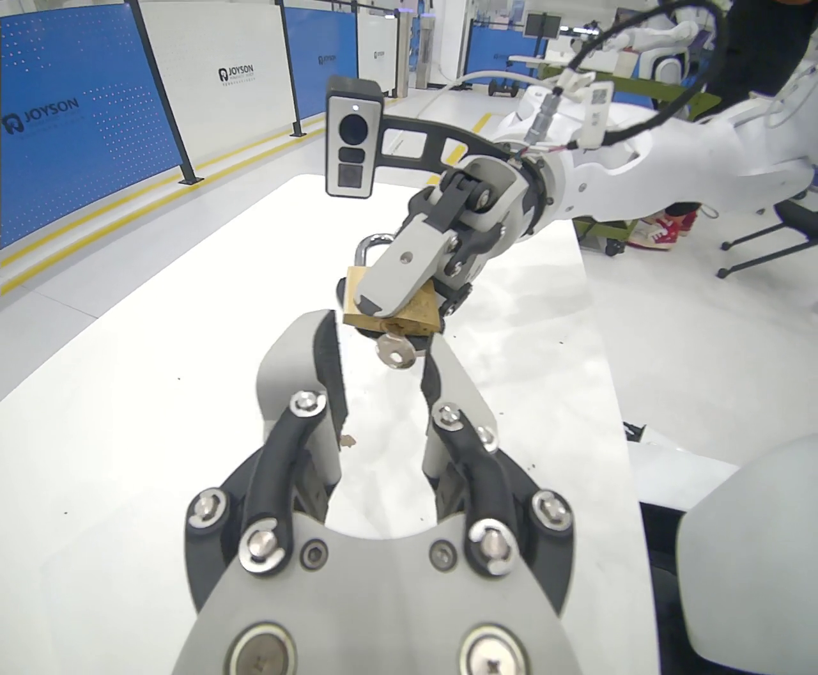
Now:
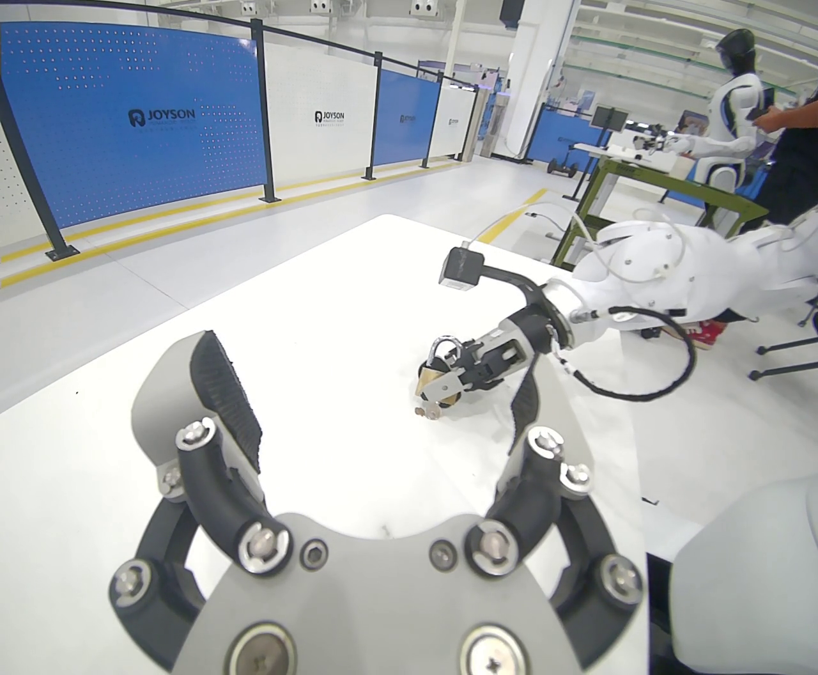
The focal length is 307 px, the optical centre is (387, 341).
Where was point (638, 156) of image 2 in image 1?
[577, 59]
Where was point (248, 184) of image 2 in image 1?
[161, 168]
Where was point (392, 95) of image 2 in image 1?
[304, 35]
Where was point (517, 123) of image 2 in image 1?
[449, 46]
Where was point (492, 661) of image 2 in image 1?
on the gripper
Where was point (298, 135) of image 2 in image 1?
[204, 100]
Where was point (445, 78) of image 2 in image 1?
[361, 6]
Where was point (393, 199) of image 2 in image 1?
hidden
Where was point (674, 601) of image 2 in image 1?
[686, 579]
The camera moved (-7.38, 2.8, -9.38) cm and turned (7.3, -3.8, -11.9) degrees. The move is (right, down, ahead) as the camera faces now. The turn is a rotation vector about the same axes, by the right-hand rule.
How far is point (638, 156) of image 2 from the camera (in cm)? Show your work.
Match in image 1: (577, 59)
Lens distortion: too large to triangulate
Estimated depth: about 155.1 cm
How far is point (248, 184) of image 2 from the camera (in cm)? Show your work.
Match in image 1: (161, 168)
Lens distortion: too large to triangulate
Estimated depth: about 231.4 cm
